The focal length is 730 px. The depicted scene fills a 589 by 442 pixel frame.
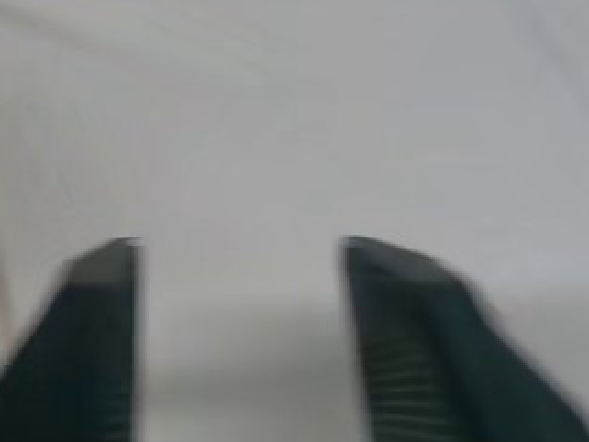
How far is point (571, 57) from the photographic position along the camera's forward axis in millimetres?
262

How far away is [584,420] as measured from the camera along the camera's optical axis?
7.1 centimetres

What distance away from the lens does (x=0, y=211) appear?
18.2cm

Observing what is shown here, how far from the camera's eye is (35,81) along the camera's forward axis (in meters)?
0.204

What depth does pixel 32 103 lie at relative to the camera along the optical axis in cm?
20.0

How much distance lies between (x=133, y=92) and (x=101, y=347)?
0.154 m

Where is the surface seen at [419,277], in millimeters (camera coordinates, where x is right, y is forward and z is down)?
(13, 84, 6)

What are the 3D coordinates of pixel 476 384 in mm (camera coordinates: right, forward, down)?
(16, 70, 15)

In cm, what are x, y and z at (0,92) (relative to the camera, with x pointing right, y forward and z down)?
(-8.4, 19.8, -3.7)

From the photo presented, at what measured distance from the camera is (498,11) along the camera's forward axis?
0.264m

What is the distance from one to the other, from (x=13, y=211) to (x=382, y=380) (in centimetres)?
12.9

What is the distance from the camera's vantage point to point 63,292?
0.249 ft

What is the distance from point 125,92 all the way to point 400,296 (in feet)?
0.492

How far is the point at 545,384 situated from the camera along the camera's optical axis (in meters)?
0.072

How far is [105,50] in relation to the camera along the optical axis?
0.216 meters
